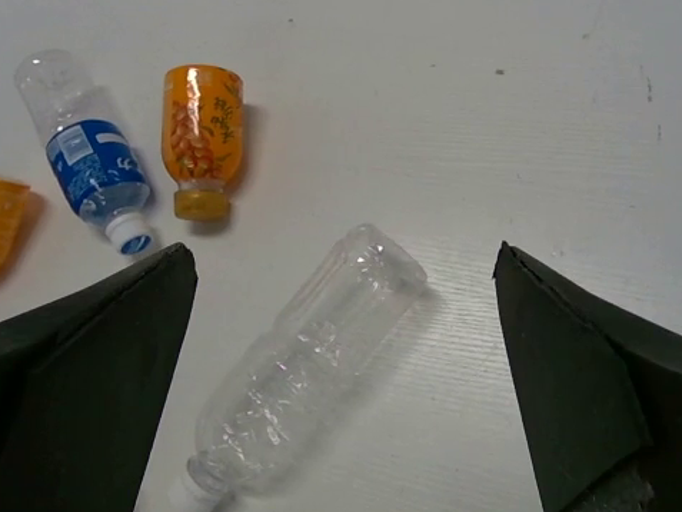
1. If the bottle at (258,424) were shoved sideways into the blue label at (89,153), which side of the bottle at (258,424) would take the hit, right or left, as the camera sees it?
left
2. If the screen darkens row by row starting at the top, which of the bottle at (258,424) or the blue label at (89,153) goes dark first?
the blue label
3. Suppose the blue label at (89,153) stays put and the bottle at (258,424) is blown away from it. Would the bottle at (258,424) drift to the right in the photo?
yes
